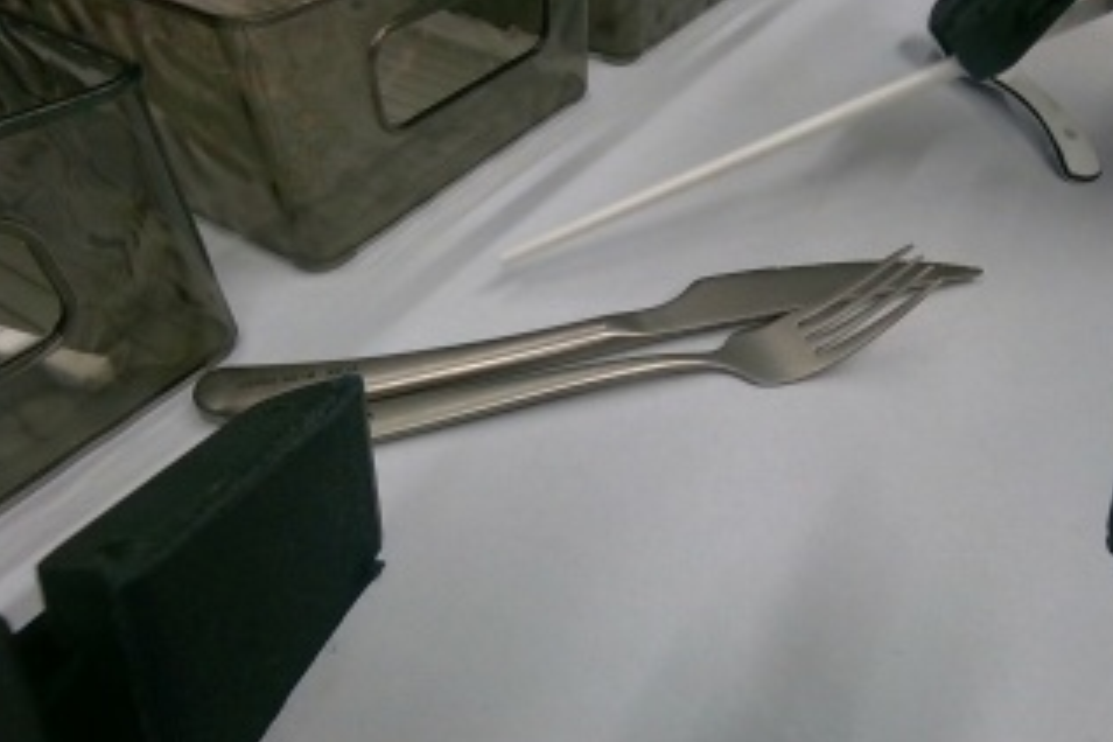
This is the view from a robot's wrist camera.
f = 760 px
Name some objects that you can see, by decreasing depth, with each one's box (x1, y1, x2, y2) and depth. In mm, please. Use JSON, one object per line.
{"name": "silver table knife", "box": [192, 262, 980, 416], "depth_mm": 229}
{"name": "silver metal fork", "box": [368, 248, 942, 441], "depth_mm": 219}

